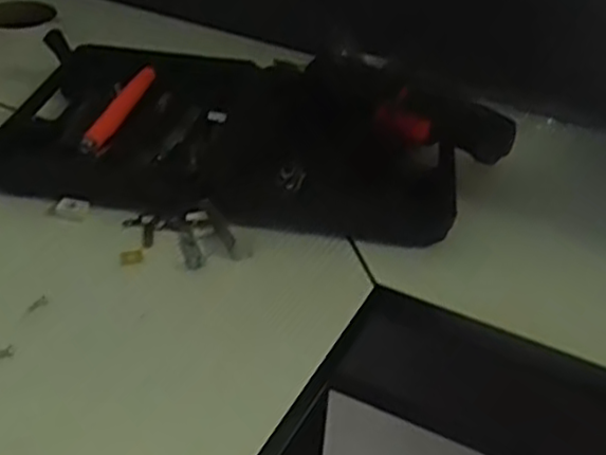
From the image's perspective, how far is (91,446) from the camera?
402 mm

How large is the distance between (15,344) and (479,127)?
33.8 cm

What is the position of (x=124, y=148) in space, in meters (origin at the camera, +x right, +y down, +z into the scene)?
(-0.138, -0.061, 0.585)

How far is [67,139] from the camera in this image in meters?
0.572

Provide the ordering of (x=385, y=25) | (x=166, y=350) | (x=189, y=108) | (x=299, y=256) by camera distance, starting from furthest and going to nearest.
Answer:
1. (x=385, y=25)
2. (x=189, y=108)
3. (x=299, y=256)
4. (x=166, y=350)

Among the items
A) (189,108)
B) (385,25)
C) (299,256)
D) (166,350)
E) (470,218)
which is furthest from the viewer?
(385,25)

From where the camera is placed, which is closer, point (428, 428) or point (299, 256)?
point (299, 256)

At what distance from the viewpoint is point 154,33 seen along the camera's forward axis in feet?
2.693

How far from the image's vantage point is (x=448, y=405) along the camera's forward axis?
1.810 ft

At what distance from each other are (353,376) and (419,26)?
14.44 inches

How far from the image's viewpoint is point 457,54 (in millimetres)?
746

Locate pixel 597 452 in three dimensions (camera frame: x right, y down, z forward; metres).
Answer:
(0.196, 0.149, 0.506)

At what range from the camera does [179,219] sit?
20.60 inches

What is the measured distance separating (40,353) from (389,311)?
0.717ft

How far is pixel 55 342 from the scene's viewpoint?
0.435 metres

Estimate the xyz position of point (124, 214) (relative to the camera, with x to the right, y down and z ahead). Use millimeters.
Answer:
(-125, -9, 530)

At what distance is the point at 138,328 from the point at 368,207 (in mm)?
201

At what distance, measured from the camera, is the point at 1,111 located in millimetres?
627

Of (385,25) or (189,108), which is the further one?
(385,25)

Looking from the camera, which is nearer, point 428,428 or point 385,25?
point 428,428

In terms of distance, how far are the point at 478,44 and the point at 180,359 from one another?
43.1cm

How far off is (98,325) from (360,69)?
1.027 ft

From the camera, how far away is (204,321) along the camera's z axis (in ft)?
1.526
